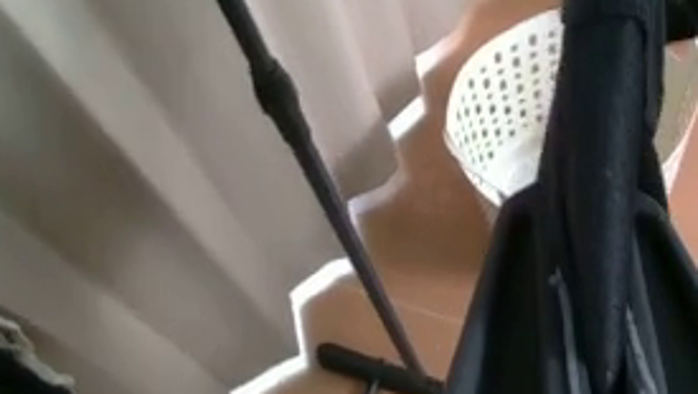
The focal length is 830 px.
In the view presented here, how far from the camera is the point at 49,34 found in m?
0.820

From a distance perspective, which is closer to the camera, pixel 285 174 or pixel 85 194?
pixel 85 194

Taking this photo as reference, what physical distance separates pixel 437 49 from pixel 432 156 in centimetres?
25.7

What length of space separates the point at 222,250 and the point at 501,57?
0.566 m

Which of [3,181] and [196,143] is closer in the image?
[3,181]

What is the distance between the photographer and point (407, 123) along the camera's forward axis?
1.687 m

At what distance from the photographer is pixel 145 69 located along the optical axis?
38.18 inches

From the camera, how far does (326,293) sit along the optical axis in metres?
1.529

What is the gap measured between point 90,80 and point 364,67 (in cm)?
61.8

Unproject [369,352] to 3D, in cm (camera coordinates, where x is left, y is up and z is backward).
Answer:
(-3.8, -26.9, -143.8)

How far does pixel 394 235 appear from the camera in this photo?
1.579m

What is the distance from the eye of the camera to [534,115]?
1494mm

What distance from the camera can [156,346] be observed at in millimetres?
1175

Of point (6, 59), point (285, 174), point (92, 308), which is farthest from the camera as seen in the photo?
point (285, 174)

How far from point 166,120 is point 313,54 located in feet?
0.951

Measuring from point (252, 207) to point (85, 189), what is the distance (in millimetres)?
364

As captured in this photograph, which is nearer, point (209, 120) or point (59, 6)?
point (59, 6)

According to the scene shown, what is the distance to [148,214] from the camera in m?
1.014

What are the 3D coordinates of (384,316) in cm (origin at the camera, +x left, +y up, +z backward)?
(-5.0, -16.1, -111.8)

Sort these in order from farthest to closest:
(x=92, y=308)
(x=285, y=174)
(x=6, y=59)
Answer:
(x=285, y=174) → (x=92, y=308) → (x=6, y=59)

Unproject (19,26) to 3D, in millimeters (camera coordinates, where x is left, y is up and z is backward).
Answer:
(276, 145, -781)

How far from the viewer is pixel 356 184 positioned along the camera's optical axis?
1523mm

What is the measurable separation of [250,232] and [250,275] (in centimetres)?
6.7
